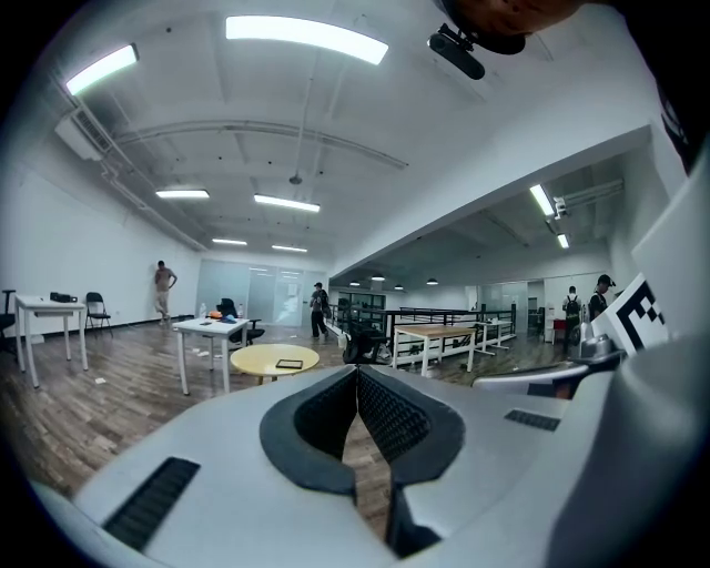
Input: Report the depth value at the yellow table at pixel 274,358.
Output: 100.2 centimetres
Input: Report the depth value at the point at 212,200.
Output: 361.5 centimetres
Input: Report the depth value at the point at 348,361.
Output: 190.1 centimetres
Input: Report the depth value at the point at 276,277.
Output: 582.2 centimetres
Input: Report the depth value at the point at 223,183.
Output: 304.6 centimetres
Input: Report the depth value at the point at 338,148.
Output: 216.5 centimetres
